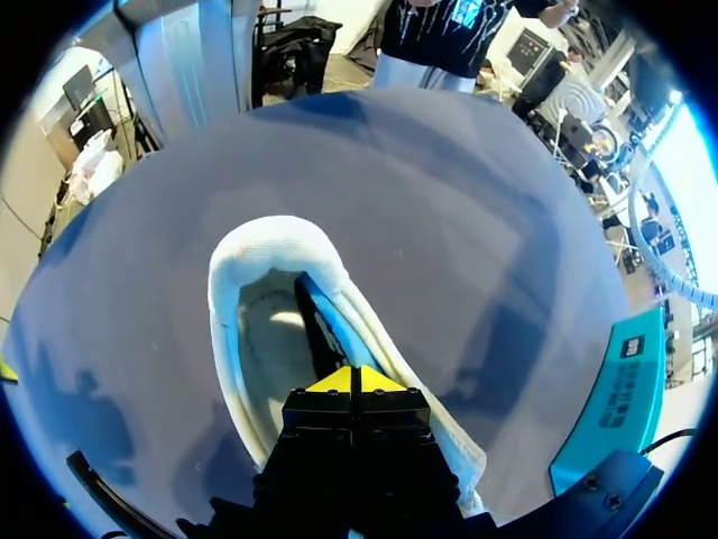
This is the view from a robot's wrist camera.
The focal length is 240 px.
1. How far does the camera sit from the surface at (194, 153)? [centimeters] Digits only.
21.1
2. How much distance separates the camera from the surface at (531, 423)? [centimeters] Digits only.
17.7
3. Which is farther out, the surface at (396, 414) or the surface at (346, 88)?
surface at (346, 88)
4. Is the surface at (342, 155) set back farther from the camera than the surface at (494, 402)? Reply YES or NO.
YES
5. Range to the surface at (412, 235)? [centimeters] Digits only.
22.3
